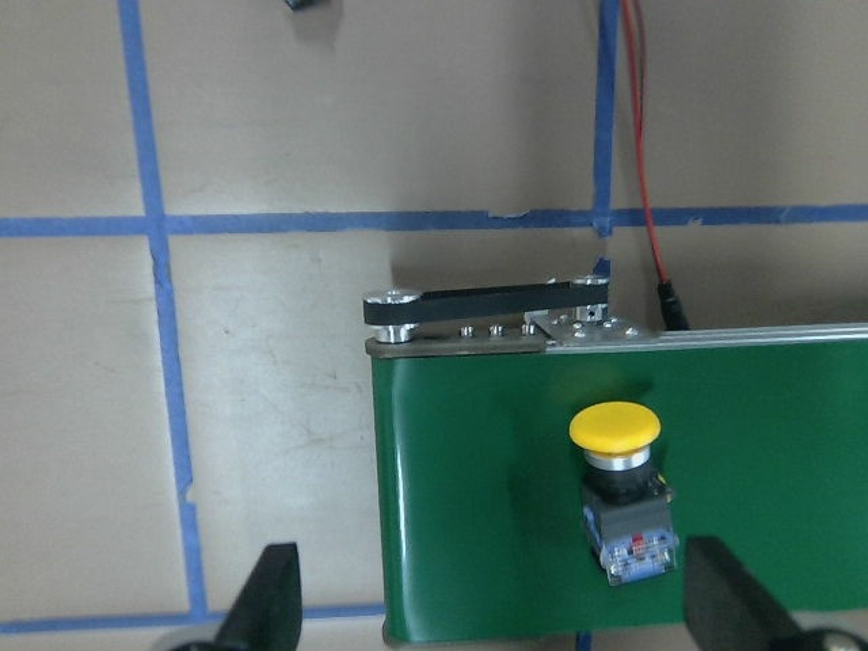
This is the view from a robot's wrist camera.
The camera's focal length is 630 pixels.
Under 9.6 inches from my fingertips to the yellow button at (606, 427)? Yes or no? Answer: yes
